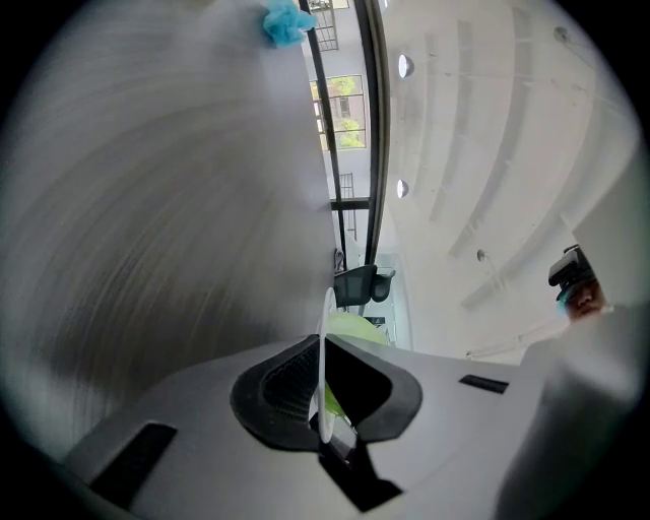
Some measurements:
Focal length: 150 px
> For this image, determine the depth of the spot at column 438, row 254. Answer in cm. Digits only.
344
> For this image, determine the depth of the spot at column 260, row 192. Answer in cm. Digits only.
16
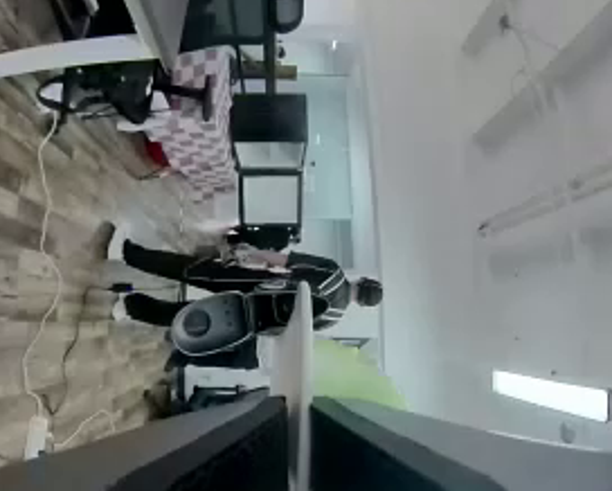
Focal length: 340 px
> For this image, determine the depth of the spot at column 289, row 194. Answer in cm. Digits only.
224
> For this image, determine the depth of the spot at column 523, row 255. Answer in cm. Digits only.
287
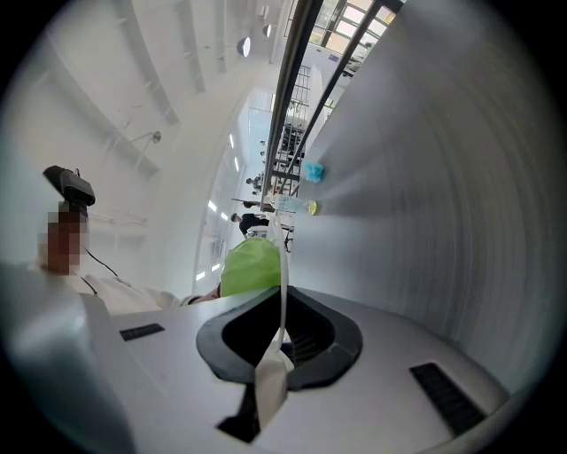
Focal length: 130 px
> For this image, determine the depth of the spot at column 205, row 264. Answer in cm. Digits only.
374
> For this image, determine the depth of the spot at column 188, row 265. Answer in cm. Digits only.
255
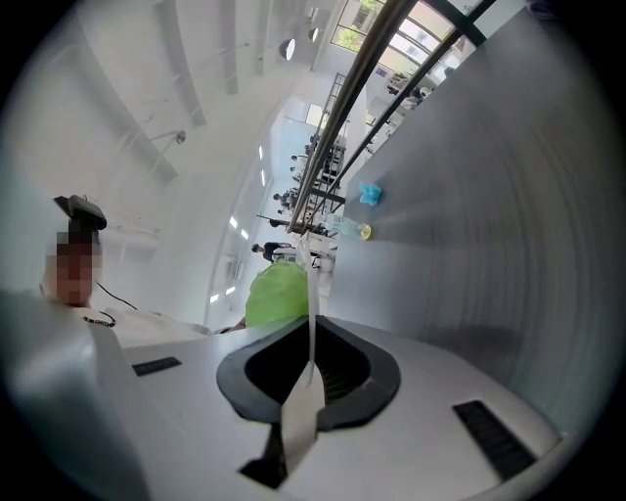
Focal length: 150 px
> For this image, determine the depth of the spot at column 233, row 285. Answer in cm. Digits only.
402
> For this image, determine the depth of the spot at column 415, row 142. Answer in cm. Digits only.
36
